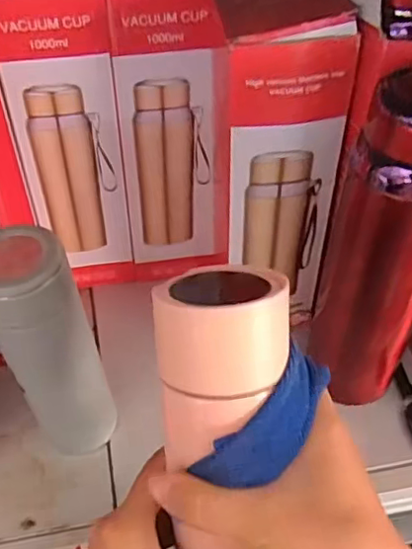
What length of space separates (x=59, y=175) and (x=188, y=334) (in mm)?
307

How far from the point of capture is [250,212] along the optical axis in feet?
1.55

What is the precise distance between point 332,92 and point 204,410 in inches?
9.83

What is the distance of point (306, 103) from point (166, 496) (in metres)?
0.28

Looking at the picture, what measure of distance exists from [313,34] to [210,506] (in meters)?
0.29

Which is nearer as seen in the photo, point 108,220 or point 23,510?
point 23,510

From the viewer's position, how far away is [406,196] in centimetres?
37.8

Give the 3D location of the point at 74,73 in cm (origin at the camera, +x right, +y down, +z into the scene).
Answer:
(-10.2, -15.5, 45.7)

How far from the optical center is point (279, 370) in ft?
0.88

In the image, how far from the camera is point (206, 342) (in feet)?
0.87

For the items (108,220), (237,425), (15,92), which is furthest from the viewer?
(108,220)

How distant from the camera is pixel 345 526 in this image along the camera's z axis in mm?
247

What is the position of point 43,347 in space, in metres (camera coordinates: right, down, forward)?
(-0.108, 0.048, 0.385)

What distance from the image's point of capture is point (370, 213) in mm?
397

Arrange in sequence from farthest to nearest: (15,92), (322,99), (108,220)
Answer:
(108,220) > (15,92) > (322,99)

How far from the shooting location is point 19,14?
41.7 cm

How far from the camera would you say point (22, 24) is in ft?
1.39

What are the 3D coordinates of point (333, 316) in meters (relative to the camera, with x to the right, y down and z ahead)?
(0.104, 0.034, 0.480)

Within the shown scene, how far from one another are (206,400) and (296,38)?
9.47 inches

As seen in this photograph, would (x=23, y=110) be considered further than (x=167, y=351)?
Yes

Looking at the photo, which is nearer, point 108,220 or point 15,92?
point 15,92

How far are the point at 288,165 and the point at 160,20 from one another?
0.14 m

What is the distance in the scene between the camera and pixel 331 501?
254 millimetres
